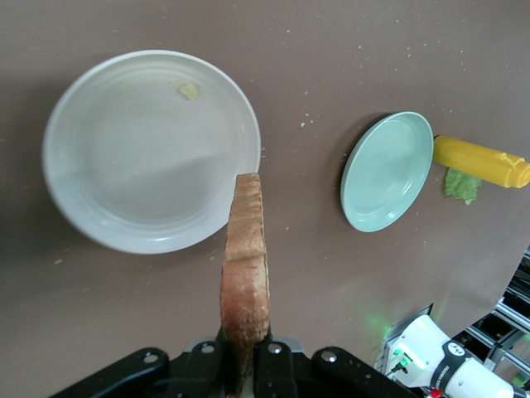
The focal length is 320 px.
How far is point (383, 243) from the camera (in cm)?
61.7
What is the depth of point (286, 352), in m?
0.116
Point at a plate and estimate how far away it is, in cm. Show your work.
Position in the image: (151, 136)
Edge pixels: (96, 240), (202, 60)
Size in the image = √((202 - 96)² + (240 - 60)²) = 209 px
True size ≈ 19.5 cm
Distance = focal length × true size / size in the image = 320 × 19.5 / 209 = 29.9 cm
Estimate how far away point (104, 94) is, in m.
0.268
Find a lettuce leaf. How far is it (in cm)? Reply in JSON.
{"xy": [460, 184], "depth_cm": 65.6}
